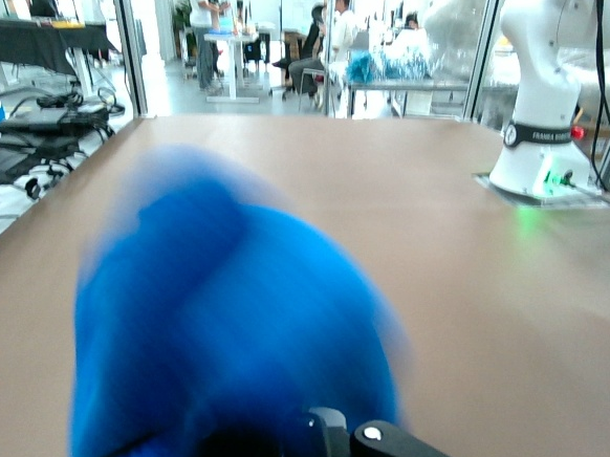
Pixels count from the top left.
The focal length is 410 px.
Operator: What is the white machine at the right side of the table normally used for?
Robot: It is a robot arm, used for moving and handling objects automatically.
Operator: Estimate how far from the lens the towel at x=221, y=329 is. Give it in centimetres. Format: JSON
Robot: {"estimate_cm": 10.8}
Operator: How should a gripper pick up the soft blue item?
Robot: Pinch a fold of it firmly and lift it slowly so it doesn't slip or snag.
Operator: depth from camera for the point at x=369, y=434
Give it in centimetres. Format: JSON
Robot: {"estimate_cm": 10.8}
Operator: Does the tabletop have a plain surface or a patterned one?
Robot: Plain
